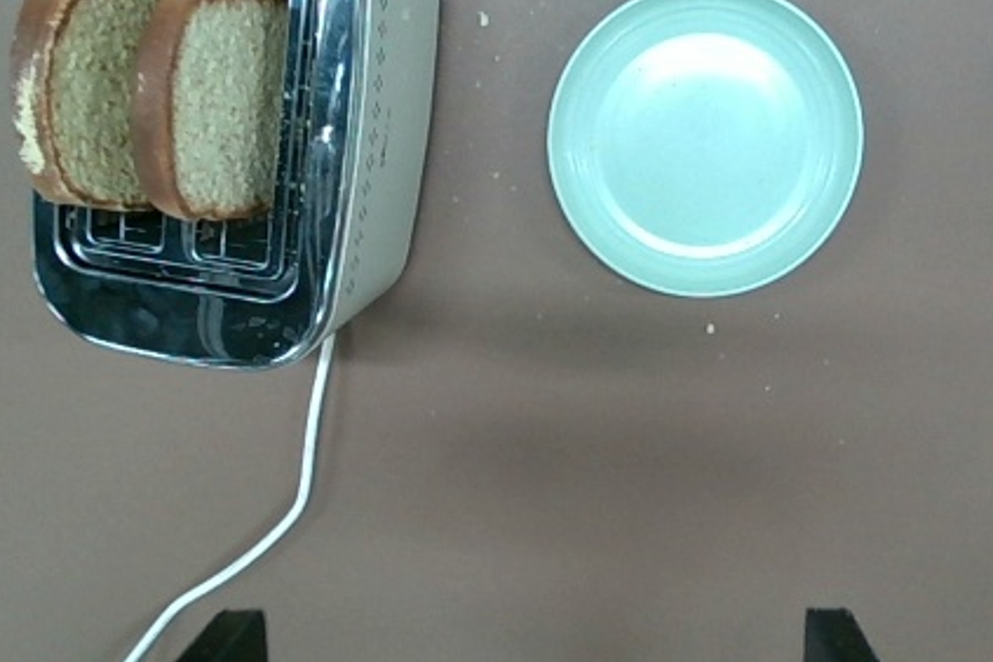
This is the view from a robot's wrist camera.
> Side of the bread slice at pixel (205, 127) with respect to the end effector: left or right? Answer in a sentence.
Relative to my fingers, the bread slice at pixel (205, 127) is on my left.
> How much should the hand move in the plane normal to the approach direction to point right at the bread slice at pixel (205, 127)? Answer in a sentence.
The sideways and vertical offset from the gripper's axis to the bread slice at pixel (205, 127) is 16.1 centimeters left and 11.0 centimeters up.
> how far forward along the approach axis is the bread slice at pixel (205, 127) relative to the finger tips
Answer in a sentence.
To be level with the bread slice at pixel (205, 127), the gripper must still advance 24.1 centimeters.
